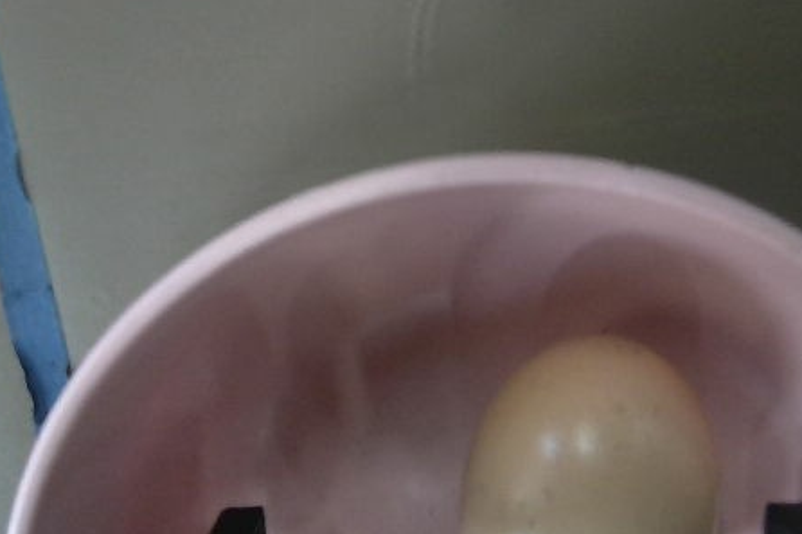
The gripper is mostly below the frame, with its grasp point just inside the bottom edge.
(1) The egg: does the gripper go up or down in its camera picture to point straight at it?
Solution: Up
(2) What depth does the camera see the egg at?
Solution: 5.1 inches
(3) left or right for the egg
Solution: Right
